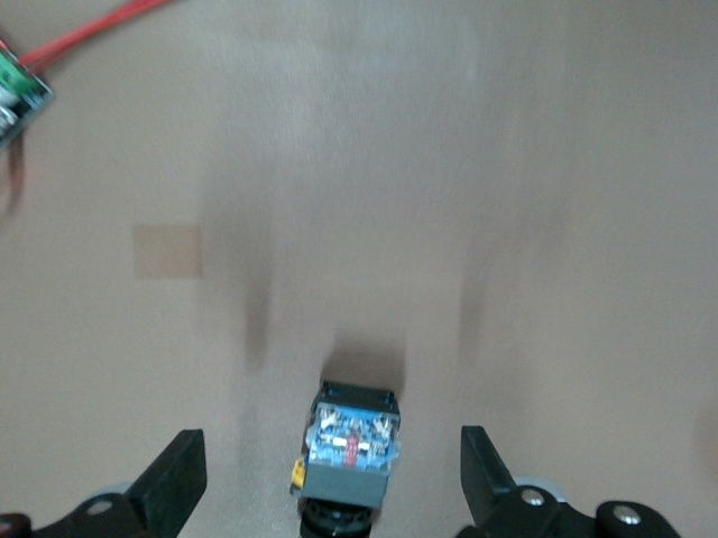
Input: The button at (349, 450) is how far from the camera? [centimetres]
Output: 16.8 cm.
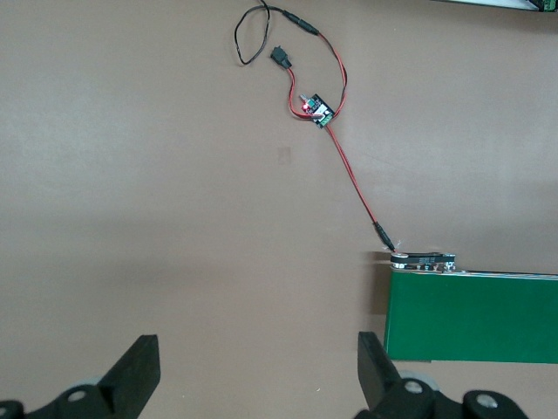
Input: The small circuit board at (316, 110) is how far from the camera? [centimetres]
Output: 56.9 cm.
